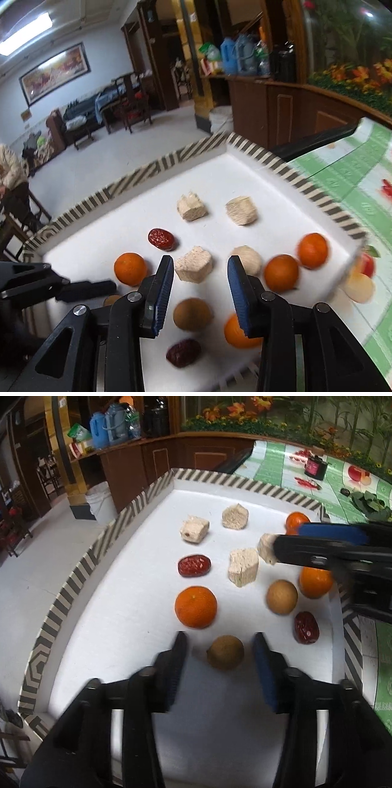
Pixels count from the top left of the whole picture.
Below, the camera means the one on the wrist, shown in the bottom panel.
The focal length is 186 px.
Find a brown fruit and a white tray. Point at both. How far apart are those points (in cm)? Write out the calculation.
Brown fruit: at (225, 651), depth ≈ 11.3 cm
White tray: at (131, 564), depth ≈ 16.2 cm
Gap across the image ≈ 10.9 cm
Depth gap = 16.2 − 11.3 = 4.9 cm
Total distance = √(gap across the image² + depth gap²) = √(10.9² + 4.9²) = 12.0 cm
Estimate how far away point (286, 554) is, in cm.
10.5
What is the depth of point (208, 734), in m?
0.095
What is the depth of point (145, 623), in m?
0.134
